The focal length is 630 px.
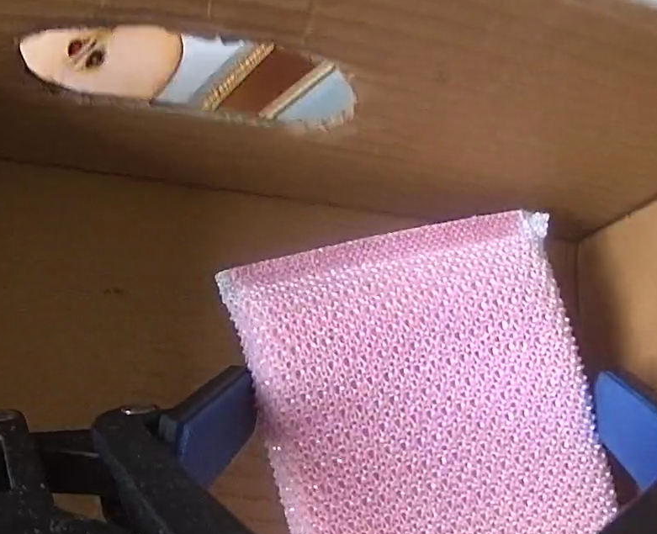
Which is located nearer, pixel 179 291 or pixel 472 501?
pixel 472 501

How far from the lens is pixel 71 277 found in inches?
7.56

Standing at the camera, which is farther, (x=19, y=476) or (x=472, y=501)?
(x=472, y=501)

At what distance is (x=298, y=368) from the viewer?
0.145 metres

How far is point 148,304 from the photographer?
0.194 meters

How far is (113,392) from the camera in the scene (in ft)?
0.610

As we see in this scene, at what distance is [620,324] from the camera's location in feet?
0.610

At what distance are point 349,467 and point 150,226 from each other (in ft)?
0.338

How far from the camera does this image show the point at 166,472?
0.084 metres

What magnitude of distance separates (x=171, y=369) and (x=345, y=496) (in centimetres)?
7.4

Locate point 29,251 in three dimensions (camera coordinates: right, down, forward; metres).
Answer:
(-0.099, -0.004, 0.192)

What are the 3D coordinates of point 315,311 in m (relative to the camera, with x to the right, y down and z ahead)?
(-0.003, 0.010, 0.145)

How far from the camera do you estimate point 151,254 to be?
198 millimetres

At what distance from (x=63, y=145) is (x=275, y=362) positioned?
0.099 meters

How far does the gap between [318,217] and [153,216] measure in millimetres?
54

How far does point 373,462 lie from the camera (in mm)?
142

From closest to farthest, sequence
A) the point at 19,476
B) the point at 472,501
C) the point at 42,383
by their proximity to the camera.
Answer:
the point at 19,476
the point at 472,501
the point at 42,383
